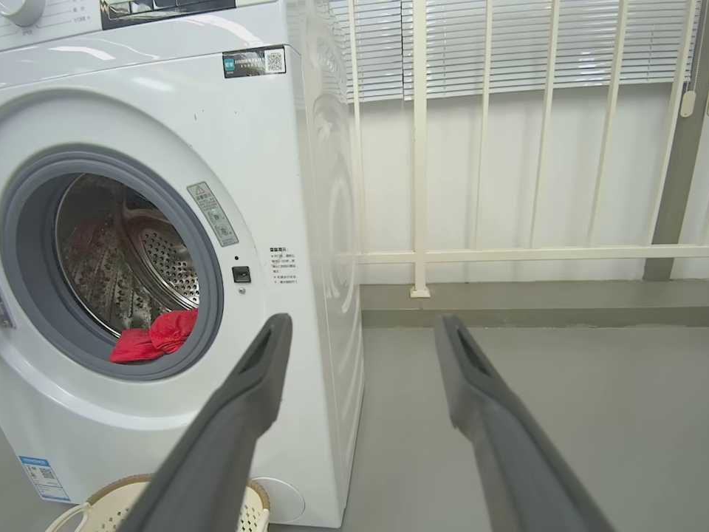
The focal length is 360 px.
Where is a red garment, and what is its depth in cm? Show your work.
Pixel: (173, 326)
Opposite edges: (161, 348), (180, 311)
Apparent size = sqrt((180 - 161)**2 + (348 - 311)**2) = 42 px
Real size ~ 6.3 cm
Depth = focal length * real size / apparent size = 360 * 6.3 / 42 = 54.0 cm
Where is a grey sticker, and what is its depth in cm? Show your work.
Pixel: (199, 191)
Opposite edges: (196, 184), (232, 244)
Apparent size = sqrt((232 - 196)**2 + (244 - 184)**2) = 70 px
Real size ~ 8.2 cm
Depth = focal length * real size / apparent size = 360 * 8.2 / 70 = 42.2 cm
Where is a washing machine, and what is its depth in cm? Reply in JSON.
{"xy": [114, 134], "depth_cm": 41.4}
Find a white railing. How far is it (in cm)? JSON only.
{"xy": [399, 257], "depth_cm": 119.6}
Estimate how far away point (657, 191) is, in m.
1.115
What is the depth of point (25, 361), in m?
0.544
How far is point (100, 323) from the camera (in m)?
0.600
